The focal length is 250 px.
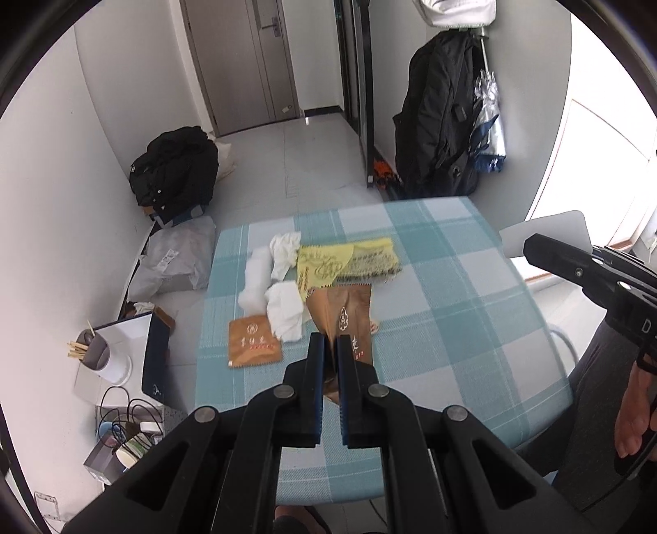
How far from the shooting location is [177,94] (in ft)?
4.242

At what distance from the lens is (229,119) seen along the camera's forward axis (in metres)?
1.909

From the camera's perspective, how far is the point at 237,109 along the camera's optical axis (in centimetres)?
185.0

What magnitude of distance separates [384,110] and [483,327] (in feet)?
3.552

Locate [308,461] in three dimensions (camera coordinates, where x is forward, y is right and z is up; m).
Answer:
(0.194, -0.019, -0.170)

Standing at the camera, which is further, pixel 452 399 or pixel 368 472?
pixel 452 399

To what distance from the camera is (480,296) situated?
0.278 m

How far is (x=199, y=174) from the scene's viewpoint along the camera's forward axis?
90.4 centimetres

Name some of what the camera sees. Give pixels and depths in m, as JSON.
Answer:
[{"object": "black bag", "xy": [176, 168], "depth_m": 0.819}, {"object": "checked table", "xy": [451, 320], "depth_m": 0.267}, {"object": "brown snack wrapper", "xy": [345, 314], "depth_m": 0.127}, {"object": "yellow wrapper", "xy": [345, 263], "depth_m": 0.315}, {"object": "flat brown packet", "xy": [254, 347], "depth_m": 0.266}, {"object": "grey plastic bag", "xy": [176, 263], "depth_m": 0.788}]

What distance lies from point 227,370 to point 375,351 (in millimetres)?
163

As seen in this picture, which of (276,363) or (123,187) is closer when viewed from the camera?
(276,363)

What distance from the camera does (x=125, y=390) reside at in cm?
51.5

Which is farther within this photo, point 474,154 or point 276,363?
point 474,154

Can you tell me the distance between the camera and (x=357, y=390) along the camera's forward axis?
3.11 inches

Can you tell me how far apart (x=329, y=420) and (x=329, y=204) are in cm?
100.4

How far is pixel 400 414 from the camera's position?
6.5cm

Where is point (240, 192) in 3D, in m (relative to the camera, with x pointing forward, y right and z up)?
(1.251, -0.474, 0.473)

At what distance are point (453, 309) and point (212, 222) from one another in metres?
1.016
